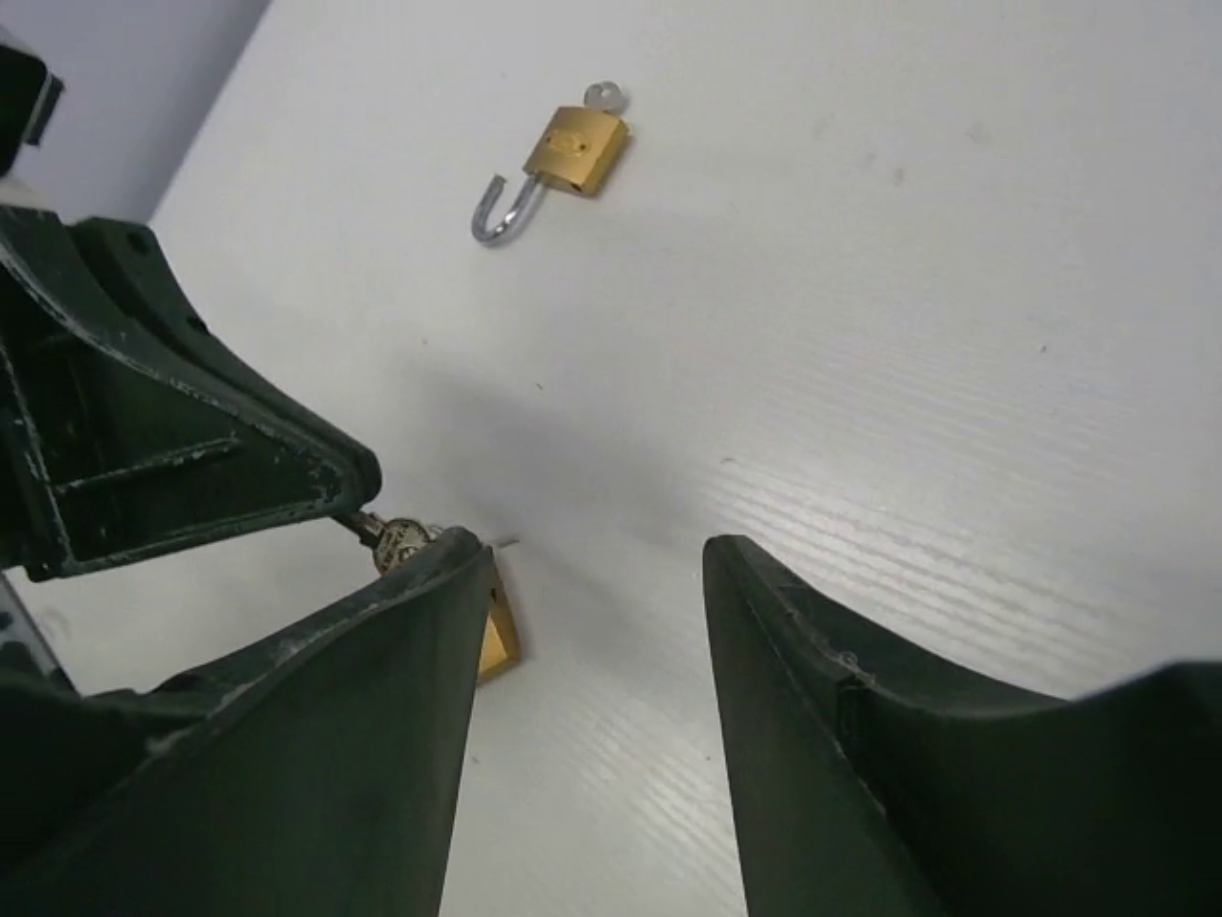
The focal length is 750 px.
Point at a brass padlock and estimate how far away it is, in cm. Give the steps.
Location: (579, 148)
Edge pixels: (490, 243), (625, 100)
Apparent size = sqrt((625 - 490)**2 + (243 - 100)**2) = 197 px
Actual size ~ 10.4 cm
Depth = focal length * actual size / apparent size = 750 * 10.4 / 197 = 39.6 cm
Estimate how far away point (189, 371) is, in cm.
20.1
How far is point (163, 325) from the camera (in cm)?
21.4
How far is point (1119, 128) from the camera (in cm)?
26.3
